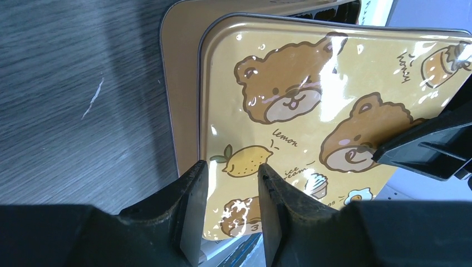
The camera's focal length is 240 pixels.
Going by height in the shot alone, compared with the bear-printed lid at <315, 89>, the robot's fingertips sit lower.
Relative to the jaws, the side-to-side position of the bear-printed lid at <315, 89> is 4.8cm to the right.
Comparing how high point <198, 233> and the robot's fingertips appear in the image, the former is lower.
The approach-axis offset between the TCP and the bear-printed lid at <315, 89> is 2.7cm.
